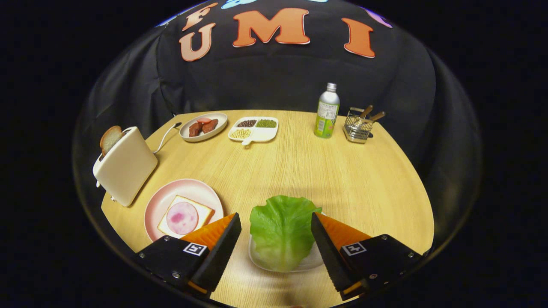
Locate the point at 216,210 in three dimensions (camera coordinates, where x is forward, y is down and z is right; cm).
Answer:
(23.2, 11.1, -11.7)

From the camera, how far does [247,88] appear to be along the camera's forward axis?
63.5 cm

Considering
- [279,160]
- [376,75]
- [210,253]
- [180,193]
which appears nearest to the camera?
[210,253]

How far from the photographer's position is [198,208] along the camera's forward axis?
22.1cm

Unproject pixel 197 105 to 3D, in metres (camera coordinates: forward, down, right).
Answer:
(0.824, -0.441, -0.582)

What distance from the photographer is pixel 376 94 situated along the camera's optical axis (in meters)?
0.494

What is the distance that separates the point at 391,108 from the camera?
514 mm

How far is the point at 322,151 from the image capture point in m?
0.372

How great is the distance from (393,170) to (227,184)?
0.445 metres

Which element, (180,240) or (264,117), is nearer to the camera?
(180,240)

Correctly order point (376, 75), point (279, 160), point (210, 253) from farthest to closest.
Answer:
point (376, 75) → point (279, 160) → point (210, 253)

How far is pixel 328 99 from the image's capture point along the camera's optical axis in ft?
1.009

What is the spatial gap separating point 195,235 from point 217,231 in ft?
0.069

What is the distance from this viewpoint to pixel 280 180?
0.305 meters

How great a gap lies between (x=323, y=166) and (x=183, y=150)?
443 millimetres

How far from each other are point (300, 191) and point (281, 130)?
269mm

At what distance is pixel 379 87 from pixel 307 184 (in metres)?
0.657

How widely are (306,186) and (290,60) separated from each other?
0.608m

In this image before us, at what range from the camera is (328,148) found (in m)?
0.379

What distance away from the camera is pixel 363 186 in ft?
0.908

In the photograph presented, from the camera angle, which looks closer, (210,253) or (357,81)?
(210,253)

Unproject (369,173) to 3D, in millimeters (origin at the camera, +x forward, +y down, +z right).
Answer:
(303, 42, 234)

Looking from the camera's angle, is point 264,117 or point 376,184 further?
point 264,117
